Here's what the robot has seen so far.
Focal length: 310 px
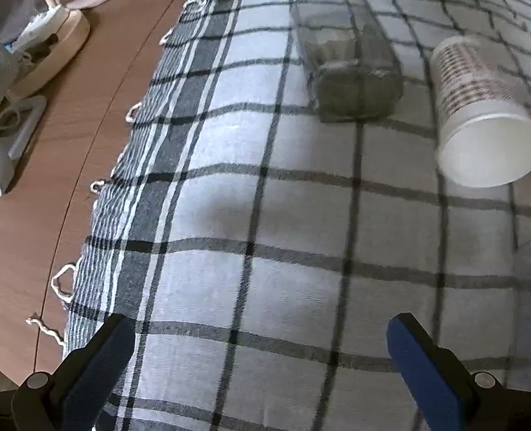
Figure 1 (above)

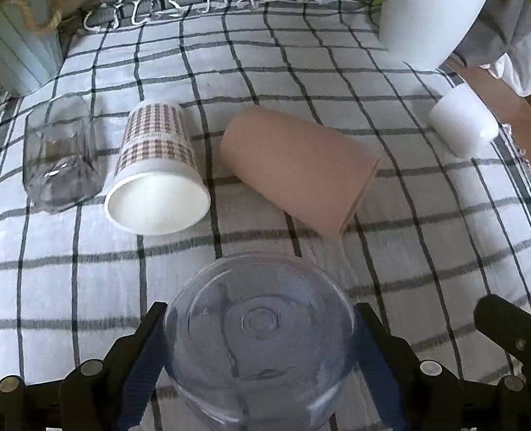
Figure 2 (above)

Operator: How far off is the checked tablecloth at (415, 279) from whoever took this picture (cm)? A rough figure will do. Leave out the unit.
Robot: 23
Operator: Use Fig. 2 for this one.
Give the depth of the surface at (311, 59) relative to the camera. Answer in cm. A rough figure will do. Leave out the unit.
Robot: 35
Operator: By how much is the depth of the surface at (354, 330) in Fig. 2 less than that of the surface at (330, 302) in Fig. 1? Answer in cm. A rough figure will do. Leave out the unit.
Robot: 7
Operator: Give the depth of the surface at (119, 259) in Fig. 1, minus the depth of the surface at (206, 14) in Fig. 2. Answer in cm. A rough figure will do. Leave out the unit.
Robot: -19
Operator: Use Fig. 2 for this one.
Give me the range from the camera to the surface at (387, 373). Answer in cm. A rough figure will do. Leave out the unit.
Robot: 7
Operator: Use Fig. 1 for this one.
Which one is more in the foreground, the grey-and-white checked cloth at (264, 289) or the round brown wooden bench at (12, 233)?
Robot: grey-and-white checked cloth
